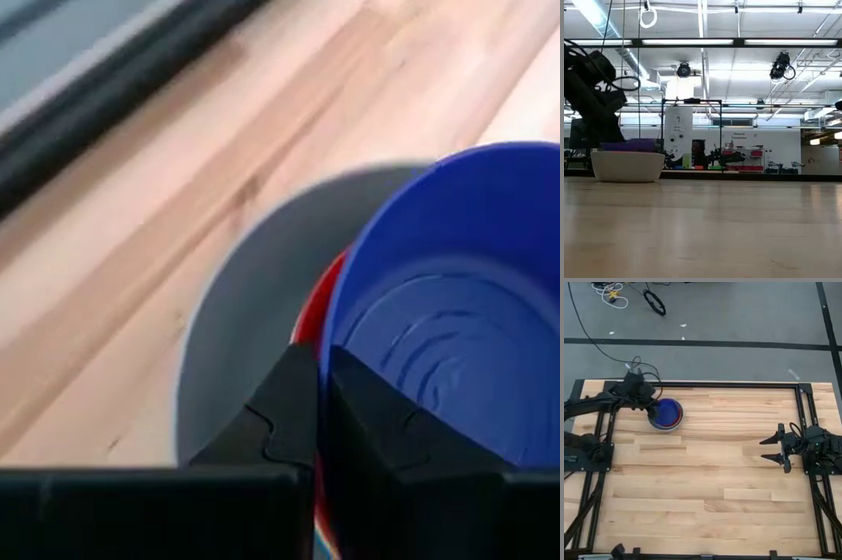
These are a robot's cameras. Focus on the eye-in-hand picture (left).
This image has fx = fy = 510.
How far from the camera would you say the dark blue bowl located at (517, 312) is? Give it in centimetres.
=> Roughly 14.4 cm.
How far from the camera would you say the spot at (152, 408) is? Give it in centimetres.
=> Roughly 18.1 cm.
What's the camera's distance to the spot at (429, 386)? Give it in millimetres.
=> Roughly 136 mm.
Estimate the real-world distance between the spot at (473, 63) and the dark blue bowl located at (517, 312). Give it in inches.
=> Roughly 7.7 in.
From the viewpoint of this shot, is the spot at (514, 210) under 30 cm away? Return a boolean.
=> True
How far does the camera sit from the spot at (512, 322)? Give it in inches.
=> Roughly 5.6 in.
